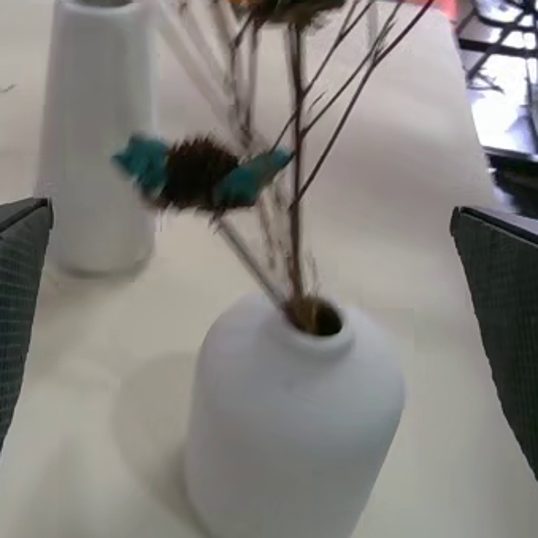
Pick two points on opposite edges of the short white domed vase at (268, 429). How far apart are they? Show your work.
Real size ≈ 6.7 cm
Endpoints: (190, 418), (390, 447)
Size in the image = √((390 − 190)² + (447 − 418)²) = 202 px
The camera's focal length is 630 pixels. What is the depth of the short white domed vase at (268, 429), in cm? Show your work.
Depth = focal length × real size ÷ size in the image = 630 × 6.7 ÷ 202 = 20.9 cm
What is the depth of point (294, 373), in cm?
19.7
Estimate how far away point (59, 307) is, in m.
0.325
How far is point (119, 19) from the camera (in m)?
0.285
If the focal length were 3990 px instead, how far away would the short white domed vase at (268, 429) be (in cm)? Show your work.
Depth = focal length × real size ÷ size in the image = 3990 × 6.7 ÷ 202 = 132.3 cm
